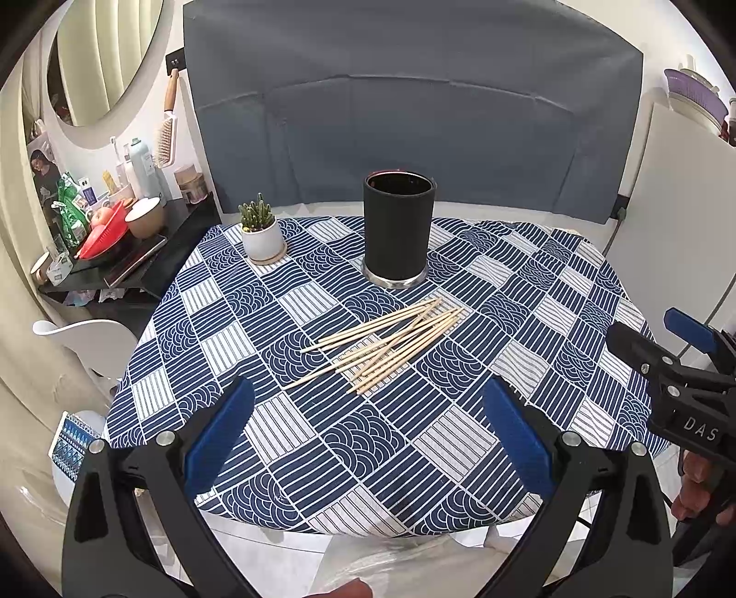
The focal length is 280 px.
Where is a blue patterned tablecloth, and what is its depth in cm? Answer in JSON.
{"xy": [321, 436], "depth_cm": 29.4}
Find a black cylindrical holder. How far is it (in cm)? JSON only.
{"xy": [397, 232], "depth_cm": 39.6}
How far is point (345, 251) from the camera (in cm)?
53.4
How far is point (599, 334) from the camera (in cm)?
37.3
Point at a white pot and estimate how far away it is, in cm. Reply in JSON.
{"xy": [261, 234], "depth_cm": 46.6}
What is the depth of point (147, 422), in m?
0.283
